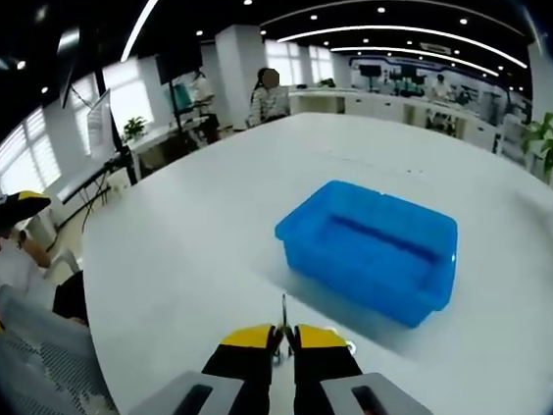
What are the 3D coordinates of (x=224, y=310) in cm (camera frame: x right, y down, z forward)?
(-5.3, 10.1, 18.3)

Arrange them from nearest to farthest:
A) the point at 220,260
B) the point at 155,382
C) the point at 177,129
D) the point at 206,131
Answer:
1. the point at 155,382
2. the point at 220,260
3. the point at 177,129
4. the point at 206,131

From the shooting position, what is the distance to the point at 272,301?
0.187 meters

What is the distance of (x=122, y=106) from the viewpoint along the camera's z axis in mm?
2776

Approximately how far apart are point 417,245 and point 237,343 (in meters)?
0.227

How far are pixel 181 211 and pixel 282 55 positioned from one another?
5768mm

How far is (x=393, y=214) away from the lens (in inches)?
8.57

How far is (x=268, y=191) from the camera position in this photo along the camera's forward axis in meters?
0.367

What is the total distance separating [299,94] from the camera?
281.4 centimetres

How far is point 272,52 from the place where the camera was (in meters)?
4.232

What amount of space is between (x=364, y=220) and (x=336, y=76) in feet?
21.954

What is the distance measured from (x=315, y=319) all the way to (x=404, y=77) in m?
5.683

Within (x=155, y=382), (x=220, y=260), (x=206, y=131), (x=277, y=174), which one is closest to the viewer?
(x=155, y=382)

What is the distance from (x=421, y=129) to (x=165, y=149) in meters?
2.548

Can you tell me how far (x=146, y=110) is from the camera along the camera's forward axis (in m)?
3.201

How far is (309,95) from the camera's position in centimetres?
282.5

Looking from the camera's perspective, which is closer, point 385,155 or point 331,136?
point 385,155

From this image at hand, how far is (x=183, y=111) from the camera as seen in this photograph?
152.6cm

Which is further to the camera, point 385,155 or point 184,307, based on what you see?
point 385,155

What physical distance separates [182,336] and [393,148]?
0.603m

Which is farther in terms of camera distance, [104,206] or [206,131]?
[206,131]

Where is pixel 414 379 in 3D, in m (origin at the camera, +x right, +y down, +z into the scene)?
(0.110, 0.134, 0.093)

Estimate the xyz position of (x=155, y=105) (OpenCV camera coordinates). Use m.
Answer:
(-2.428, -2.109, 3.303)
